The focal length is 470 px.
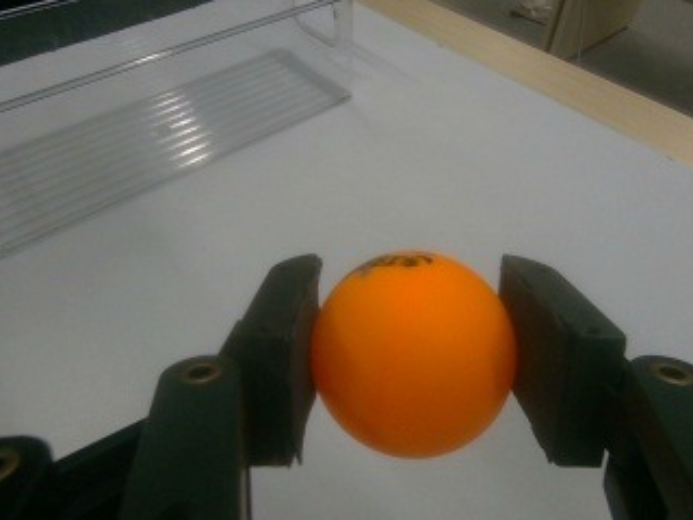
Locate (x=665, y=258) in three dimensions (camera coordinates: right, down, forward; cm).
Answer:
(17.2, -0.1, 24.4)

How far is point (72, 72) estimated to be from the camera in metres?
0.303

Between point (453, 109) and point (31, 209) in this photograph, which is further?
point (453, 109)

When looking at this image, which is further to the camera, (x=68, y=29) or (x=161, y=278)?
(x=68, y=29)

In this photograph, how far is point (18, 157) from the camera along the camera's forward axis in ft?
0.984

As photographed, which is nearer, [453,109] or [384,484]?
[384,484]

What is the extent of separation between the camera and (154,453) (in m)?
0.054

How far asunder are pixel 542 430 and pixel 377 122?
0.909 feet

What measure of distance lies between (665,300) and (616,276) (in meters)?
0.025

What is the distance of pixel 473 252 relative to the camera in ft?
0.818

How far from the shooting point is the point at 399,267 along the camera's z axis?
0.261 ft

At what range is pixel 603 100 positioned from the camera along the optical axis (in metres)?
0.373

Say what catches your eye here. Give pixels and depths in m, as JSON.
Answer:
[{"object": "orange ball", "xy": [412, 354], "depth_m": 0.072}]

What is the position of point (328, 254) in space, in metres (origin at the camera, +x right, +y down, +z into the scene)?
(-0.009, -0.003, 0.250)

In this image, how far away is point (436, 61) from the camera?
375 mm

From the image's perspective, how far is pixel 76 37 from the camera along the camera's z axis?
11.53 inches

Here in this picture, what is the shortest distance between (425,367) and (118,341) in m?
0.188

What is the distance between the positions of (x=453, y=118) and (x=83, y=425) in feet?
0.916
